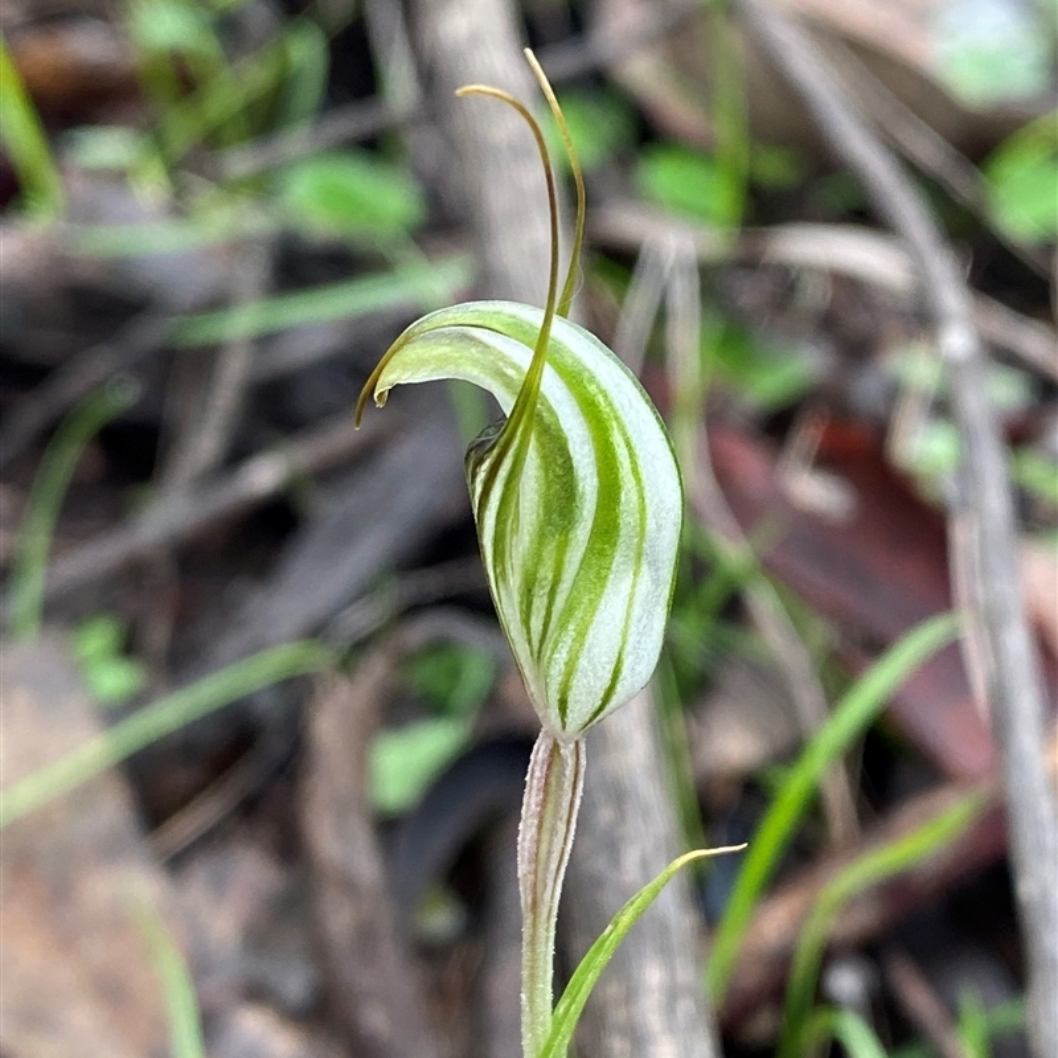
**Question:** What is the true length of the green and white striped flower at <558, 488>, not its size in pixels? Round it.
**Answer:** approx. 3 centimeters

**Question:** How wide do my fingers need to spread to hold the green and white striped flower at <558, 488>? Round it.
**Answer:** approx. 1 centimeter

**Question:** Is the slender grass stalk at <810, 778> or the long tapering filament at <577, 183> the nearer one?
**Answer:** the long tapering filament

**Question:** Camera distance of the green and white striped flower at <558, 488>? Round it.
**Answer:** approx. 10 centimeters

